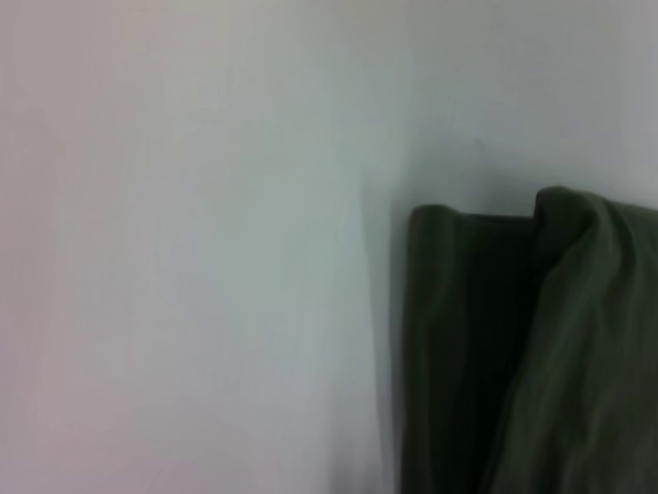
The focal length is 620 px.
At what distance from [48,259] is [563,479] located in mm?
153

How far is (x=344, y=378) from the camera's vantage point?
0.180 m

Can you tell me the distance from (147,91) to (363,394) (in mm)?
102

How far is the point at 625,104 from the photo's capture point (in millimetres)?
248

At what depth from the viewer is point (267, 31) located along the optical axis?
0.180 meters

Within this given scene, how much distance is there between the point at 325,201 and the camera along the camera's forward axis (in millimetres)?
182

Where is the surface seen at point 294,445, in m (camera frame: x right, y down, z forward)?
(-0.007, 0.052, 0.170)

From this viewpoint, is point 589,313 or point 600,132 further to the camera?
point 600,132

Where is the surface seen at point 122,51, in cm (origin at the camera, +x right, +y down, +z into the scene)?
(-5.0, -5.0, 15.9)

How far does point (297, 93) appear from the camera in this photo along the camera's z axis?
182 mm

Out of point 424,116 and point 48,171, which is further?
point 424,116

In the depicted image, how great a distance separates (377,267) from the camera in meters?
0.189

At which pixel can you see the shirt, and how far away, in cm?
[536,350], 17.2 cm

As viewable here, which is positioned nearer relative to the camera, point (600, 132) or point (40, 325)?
point (40, 325)

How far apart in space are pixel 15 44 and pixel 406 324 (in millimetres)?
125

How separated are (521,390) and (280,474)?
0.228ft

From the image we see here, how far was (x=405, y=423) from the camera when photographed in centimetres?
18.5

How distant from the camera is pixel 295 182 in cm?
17.9
